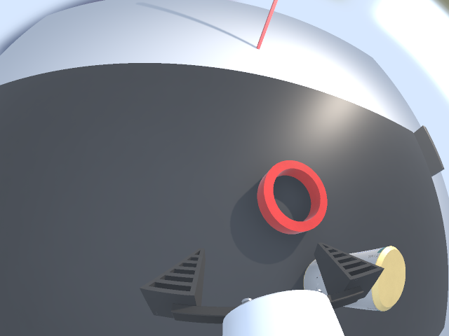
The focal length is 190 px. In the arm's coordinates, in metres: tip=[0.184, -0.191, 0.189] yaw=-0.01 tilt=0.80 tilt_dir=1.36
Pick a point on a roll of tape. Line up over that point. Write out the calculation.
Roll of tape: at (313, 190)
Spot straight below the gripper: (232, 255)
Gap right in the picture ≈ 0.123 m
Gap up in the picture ≈ 0.086 m
Picture right, in the arm's axes = (cos(yaw), sin(yaw)) = (cos(-0.01), sin(-0.01)) = (1.000, -0.010)
Picture up, in the arm's axes = (-sin(yaw), cos(yaw)) = (0.010, 1.000)
Move = gap right * picture right + gap up * picture up = 0.123 * (1.000, -0.010) + 0.086 * (0.010, 1.000) = (0.124, 0.085) m
New position = tip + move = (0.184, -0.191) + (0.124, 0.085) = (0.308, -0.106) m
Distance to move = sqrt(0.124^2 + 0.085^2) = 0.150 m
Lined up to begin with (within 0.02 m)? 0.150 >= 0.02, so no
